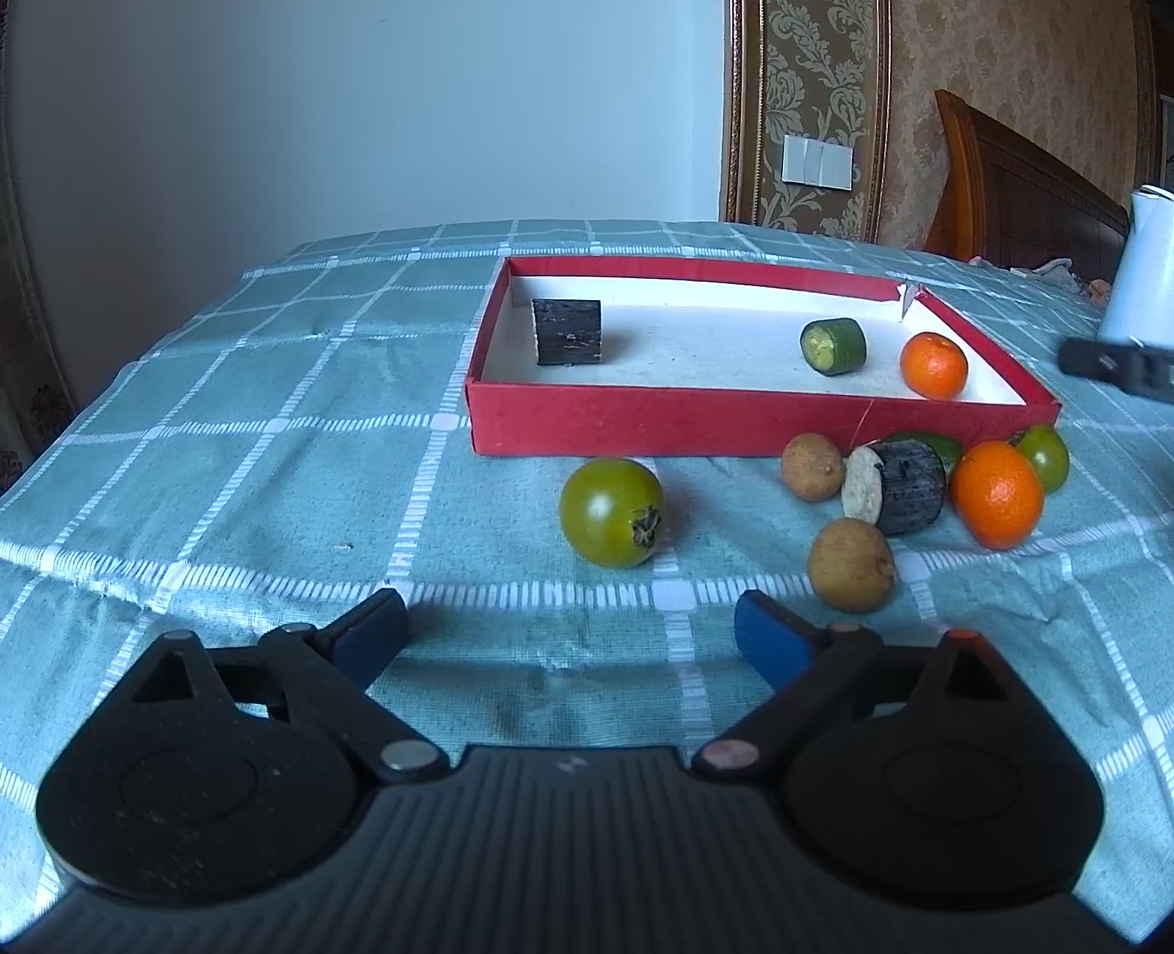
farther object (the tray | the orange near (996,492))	tray
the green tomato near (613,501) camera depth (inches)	6
